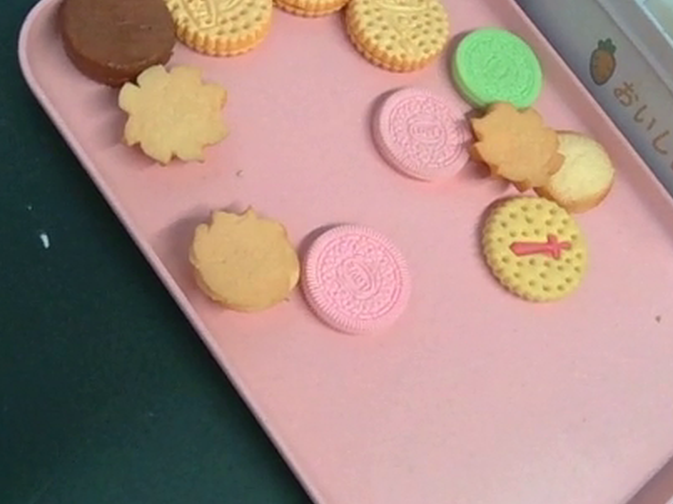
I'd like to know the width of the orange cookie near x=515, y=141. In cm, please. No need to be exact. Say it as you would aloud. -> Four centimetres
